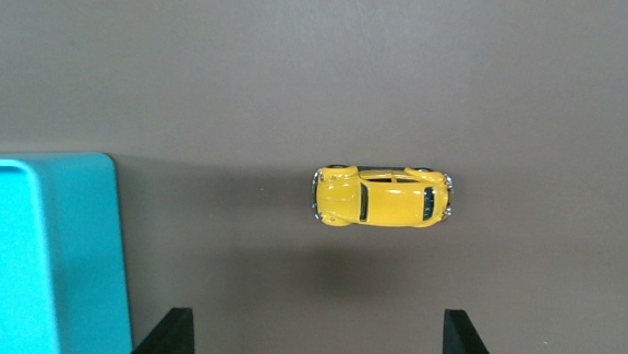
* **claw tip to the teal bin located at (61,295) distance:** 19.8 centimeters
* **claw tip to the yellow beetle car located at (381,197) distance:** 15.9 centimeters
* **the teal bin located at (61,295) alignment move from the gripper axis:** left by 17.0 centimeters; down by 3.3 centimeters
